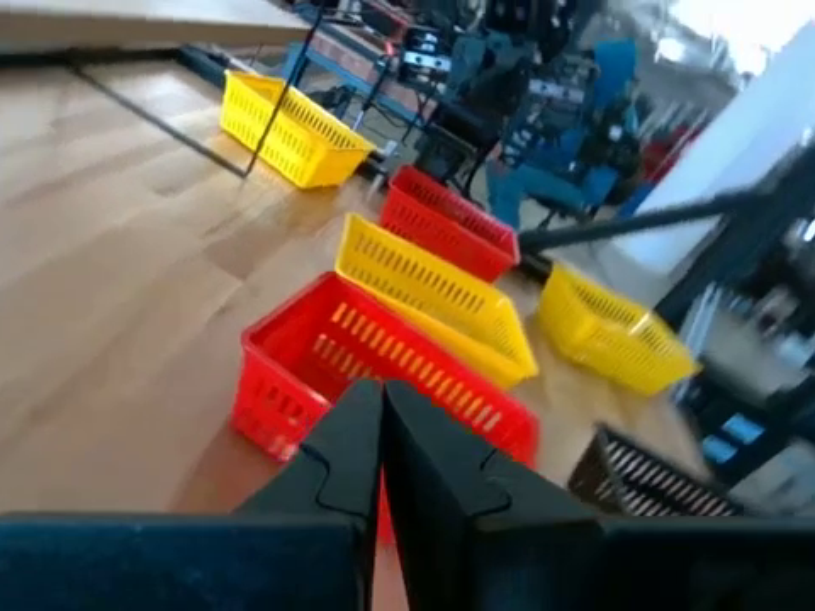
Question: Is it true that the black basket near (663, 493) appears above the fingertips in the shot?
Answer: No.

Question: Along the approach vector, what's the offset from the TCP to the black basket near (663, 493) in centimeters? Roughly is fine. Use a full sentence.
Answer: The black basket lies ahead of the gripper tips, along the gripper axis, by 22 centimetres.

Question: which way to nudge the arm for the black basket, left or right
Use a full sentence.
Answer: To center on the black basket, the arm must translate right.

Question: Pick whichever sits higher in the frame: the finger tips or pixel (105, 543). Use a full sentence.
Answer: The finger tips are higher in the frame.

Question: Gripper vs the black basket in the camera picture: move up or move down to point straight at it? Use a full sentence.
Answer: Per the wrist feed, pointing the jaws at the black basket needs a move down.

